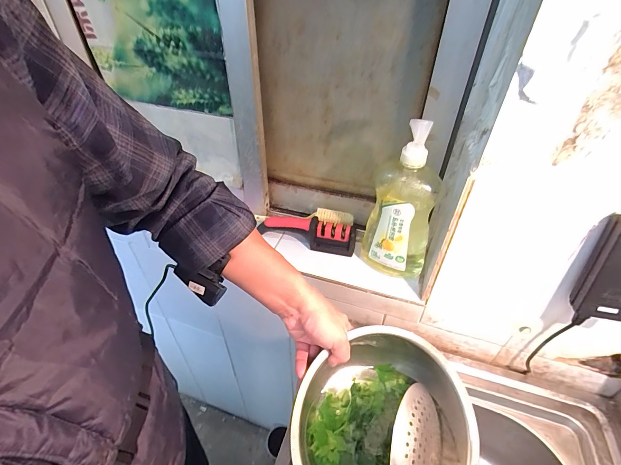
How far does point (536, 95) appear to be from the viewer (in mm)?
317

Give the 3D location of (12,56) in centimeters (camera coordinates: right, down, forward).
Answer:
(-18.2, -10.8, 19.3)

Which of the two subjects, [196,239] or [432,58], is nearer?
[196,239]

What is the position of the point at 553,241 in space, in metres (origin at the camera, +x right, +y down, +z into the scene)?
(0.309, 0.011, 0.401)

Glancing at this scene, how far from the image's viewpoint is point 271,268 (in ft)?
1.319

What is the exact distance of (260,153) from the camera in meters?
0.613

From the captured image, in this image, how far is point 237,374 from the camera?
981 mm

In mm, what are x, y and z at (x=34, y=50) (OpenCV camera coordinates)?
(-188, -124, 215)

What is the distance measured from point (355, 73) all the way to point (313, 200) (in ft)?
0.858

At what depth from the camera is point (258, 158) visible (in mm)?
617

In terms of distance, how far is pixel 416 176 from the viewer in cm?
44.6

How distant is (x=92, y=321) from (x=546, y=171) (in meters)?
0.466

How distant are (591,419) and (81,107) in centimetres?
76.8

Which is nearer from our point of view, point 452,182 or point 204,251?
point 204,251

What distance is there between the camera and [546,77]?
304mm

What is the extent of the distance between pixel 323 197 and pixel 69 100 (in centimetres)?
47.6

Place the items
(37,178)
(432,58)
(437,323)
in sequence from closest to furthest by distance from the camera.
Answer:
(37,178) → (432,58) → (437,323)

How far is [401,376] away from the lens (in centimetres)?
51.8

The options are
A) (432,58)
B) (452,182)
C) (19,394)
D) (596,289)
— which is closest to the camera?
(19,394)

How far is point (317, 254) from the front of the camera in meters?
0.627

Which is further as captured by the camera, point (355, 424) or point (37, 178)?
point (355, 424)

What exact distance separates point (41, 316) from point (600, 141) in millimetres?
499

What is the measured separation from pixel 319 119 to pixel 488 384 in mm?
544
